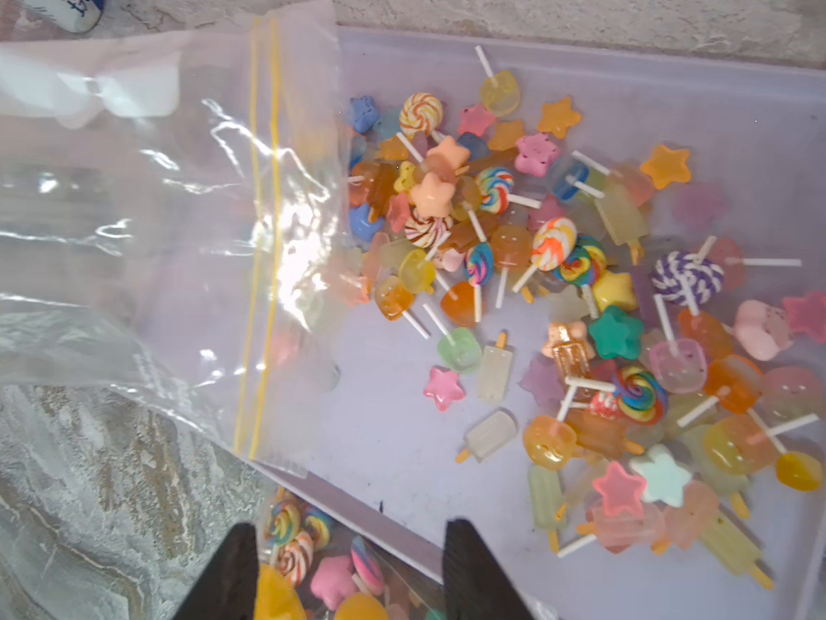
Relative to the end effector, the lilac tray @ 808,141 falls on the right.
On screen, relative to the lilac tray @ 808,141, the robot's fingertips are lower.
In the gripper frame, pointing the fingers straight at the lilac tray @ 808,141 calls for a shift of 21.3 cm to the right and 4.2 cm up.
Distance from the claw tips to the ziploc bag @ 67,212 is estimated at 10.0 cm.
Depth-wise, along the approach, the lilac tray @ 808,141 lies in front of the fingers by 16.2 cm.
